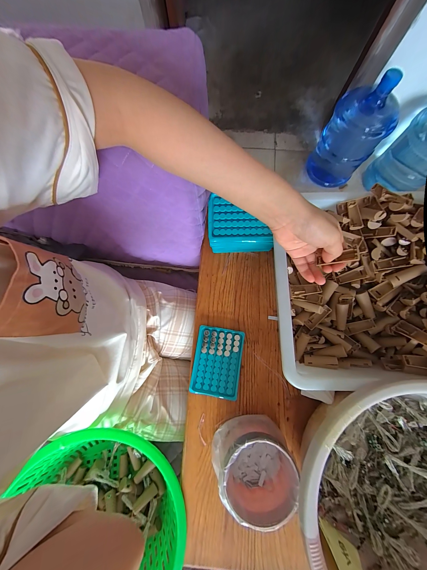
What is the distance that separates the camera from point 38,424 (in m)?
0.23

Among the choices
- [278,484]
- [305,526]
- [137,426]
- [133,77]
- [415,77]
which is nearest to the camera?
[133,77]

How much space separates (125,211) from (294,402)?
1.573ft

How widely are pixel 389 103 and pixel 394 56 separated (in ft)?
0.45

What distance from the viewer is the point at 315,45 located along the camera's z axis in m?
1.08

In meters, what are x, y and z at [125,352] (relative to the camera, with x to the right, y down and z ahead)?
(-0.172, 0.131, 0.392)

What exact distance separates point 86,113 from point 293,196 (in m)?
0.21

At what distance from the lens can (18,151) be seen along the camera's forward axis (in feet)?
0.51

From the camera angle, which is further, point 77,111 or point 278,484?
point 278,484

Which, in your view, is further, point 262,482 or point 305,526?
point 262,482

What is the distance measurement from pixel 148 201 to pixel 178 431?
45.2 centimetres

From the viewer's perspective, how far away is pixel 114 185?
0.29 meters

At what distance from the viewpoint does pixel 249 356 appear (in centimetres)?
41.7

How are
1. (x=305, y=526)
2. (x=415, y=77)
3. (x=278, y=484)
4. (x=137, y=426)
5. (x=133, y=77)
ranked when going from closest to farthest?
(x=133, y=77)
(x=305, y=526)
(x=278, y=484)
(x=137, y=426)
(x=415, y=77)

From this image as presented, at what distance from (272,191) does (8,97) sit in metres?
0.23

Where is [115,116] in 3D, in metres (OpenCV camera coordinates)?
(-0.094, -0.161, 0.191)

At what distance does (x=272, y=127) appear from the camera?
44.42 inches

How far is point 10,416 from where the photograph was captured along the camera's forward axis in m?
0.20

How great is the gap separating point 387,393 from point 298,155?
3.939 ft

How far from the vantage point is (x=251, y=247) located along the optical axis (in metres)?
0.41

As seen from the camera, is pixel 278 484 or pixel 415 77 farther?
pixel 415 77

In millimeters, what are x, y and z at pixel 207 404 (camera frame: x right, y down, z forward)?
(-12, 239, 400)

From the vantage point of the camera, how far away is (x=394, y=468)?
326 millimetres
